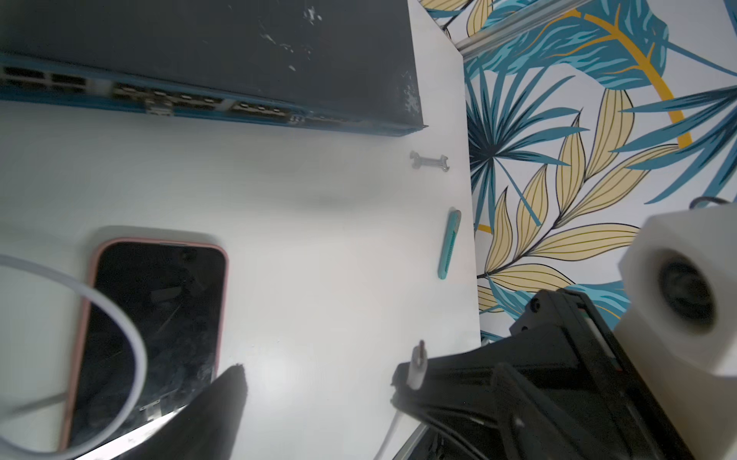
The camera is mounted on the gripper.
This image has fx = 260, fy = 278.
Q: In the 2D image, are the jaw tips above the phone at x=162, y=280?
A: no
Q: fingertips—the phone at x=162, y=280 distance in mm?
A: 155 millimetres
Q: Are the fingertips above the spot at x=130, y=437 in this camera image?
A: yes
